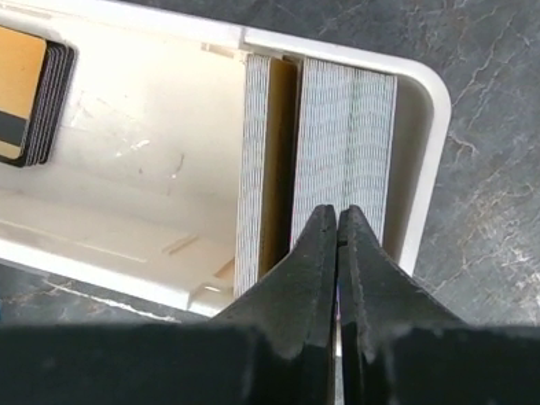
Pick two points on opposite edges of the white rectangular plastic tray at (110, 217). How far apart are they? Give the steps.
Actual span ≈ 9.7 cm
Edge pixels: (54, 274), (111, 1)
Span in the image = √((111 − 54)² + (274 − 1)²) = 279 px
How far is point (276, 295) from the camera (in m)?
0.089
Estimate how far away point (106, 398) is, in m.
0.032
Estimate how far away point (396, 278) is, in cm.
9.7
